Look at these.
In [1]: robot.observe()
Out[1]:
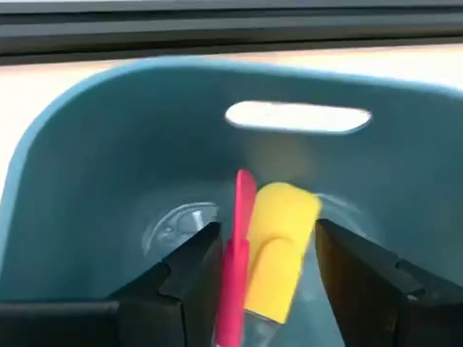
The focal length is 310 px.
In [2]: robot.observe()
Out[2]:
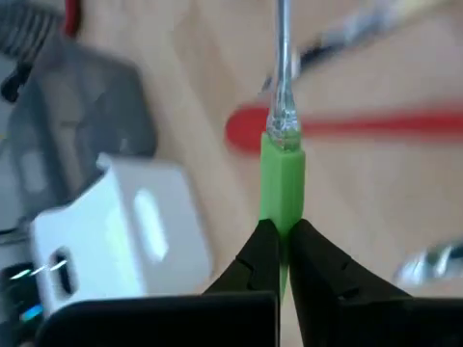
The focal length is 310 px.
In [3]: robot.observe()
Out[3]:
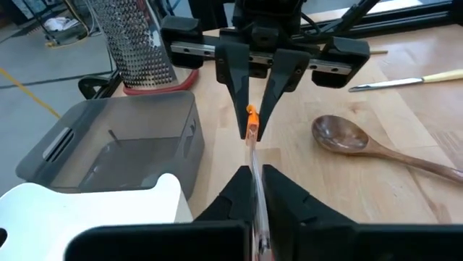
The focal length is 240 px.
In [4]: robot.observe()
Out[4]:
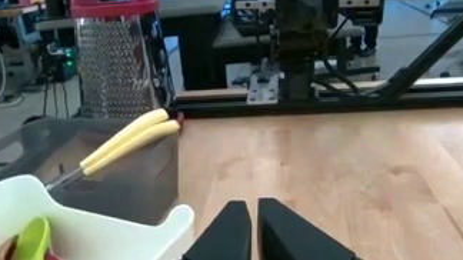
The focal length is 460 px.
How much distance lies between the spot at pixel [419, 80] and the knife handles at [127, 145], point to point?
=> 50.5 cm
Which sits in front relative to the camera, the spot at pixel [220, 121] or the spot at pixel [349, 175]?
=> the spot at pixel [349, 175]
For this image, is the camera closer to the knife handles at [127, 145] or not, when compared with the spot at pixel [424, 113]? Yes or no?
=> yes
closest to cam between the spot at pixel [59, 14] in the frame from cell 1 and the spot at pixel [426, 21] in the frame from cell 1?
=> the spot at pixel [59, 14] in the frame from cell 1
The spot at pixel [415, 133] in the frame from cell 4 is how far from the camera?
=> 62.9 cm
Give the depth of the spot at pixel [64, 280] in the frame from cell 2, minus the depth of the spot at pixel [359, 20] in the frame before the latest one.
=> -9.5 cm
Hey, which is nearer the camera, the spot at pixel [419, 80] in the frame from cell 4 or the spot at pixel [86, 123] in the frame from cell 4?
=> the spot at pixel [86, 123] in the frame from cell 4
